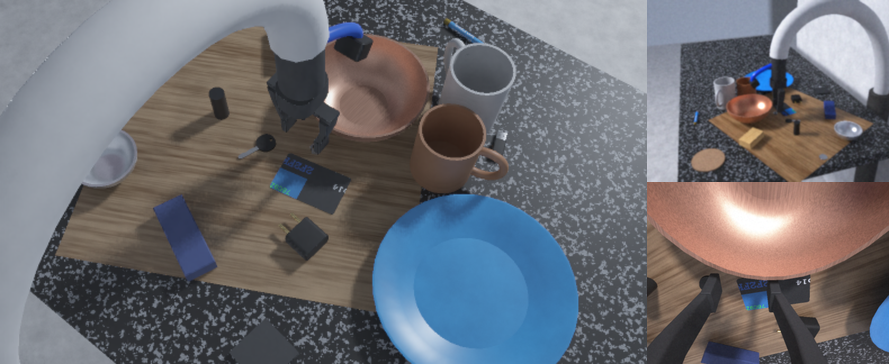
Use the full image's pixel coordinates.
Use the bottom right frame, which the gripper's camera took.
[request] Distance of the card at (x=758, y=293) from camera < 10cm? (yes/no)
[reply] No
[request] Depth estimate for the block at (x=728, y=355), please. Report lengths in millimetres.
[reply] 206mm
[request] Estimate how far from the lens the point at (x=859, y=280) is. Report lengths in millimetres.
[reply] 161mm
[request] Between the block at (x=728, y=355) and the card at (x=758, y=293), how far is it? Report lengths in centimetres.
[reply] 13.3cm
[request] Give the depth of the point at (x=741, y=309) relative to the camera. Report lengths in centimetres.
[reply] 17.3cm
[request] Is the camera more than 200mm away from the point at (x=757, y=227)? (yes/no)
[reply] No
